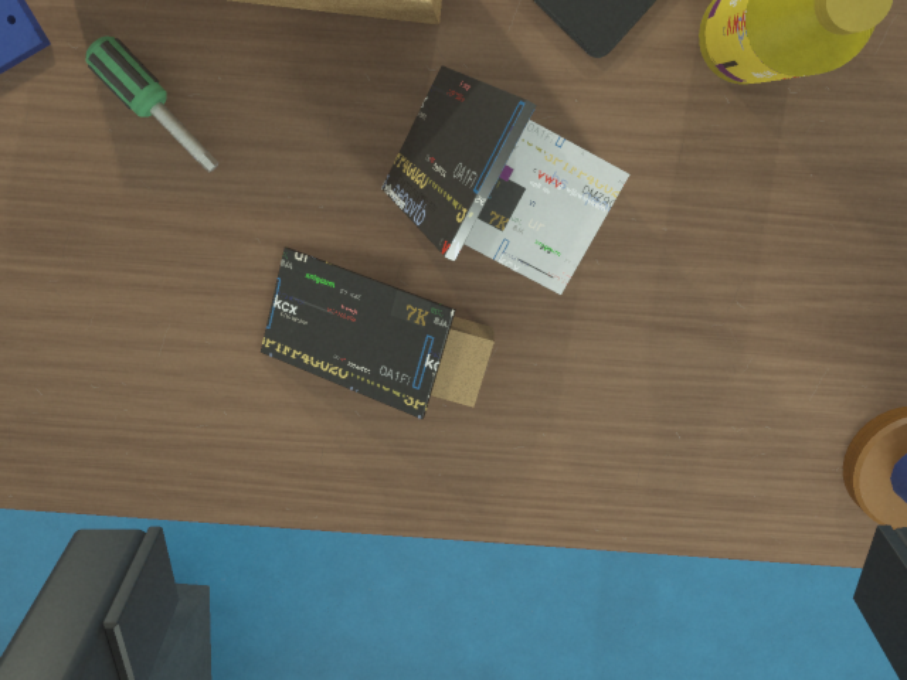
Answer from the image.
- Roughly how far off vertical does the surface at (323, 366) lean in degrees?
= 71
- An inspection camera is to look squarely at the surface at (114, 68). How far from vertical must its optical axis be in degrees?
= 6
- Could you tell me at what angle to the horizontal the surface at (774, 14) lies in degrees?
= 60
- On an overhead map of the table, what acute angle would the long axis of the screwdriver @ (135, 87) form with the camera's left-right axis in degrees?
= 48
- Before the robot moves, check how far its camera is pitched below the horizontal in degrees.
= 75
